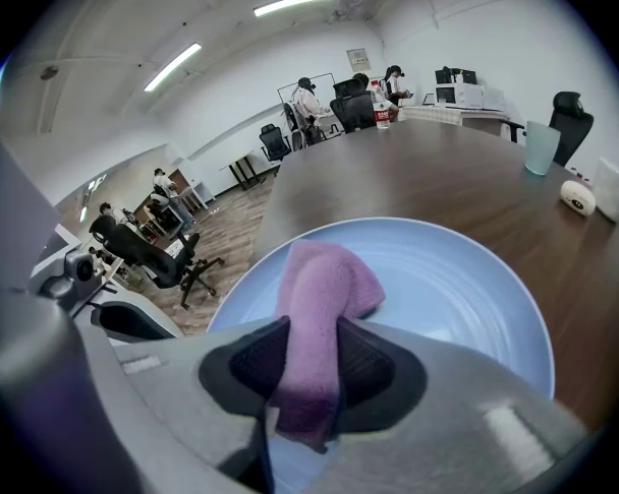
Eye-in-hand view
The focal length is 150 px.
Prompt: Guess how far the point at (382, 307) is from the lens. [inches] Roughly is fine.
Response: 5 inches

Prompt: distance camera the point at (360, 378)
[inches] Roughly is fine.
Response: 3 inches

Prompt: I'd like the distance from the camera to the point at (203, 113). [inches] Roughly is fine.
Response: 100 inches

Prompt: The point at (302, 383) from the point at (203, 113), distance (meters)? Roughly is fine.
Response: 4.88 meters

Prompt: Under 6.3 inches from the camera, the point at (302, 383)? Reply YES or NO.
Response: YES

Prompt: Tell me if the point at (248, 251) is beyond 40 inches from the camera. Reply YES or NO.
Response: YES

